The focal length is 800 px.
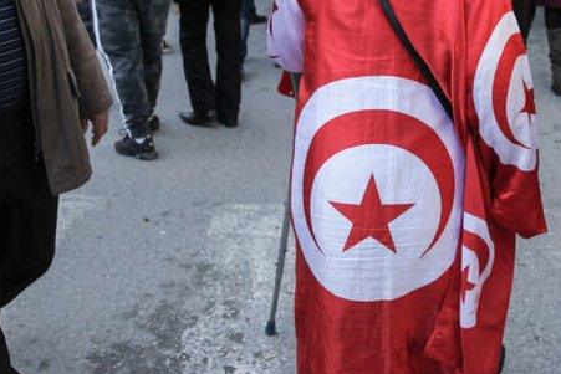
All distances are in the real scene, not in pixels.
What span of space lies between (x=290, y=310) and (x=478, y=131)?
163cm

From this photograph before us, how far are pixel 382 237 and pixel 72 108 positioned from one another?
988 mm

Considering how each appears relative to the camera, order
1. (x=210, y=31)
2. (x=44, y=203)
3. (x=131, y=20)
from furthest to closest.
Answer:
(x=210, y=31)
(x=131, y=20)
(x=44, y=203)

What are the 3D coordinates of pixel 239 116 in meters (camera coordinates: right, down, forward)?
(-0.29, -0.53, 5.98)

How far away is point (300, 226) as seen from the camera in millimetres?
2294

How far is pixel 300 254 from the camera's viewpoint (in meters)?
2.31

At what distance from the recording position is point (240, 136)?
221 inches

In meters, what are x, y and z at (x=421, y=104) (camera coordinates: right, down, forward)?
(0.37, -0.21, 2.05)

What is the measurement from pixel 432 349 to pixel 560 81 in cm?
470

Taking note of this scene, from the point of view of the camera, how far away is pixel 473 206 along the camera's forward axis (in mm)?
2133

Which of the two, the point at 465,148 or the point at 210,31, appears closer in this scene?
the point at 465,148

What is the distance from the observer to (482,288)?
2211 millimetres

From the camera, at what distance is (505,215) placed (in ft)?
6.99

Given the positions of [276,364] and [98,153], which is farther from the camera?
[98,153]

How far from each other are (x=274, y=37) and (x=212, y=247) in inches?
75.5

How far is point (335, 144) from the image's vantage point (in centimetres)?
211

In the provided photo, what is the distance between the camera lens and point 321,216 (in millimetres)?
2163

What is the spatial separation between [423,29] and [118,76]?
11.0ft

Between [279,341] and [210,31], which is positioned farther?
[210,31]

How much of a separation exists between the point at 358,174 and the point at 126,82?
3.27m

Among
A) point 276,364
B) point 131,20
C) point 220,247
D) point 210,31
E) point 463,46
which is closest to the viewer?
point 463,46

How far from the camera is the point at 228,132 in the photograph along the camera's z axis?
5.71 meters

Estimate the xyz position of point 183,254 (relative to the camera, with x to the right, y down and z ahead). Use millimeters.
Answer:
(-459, 321, 3993)
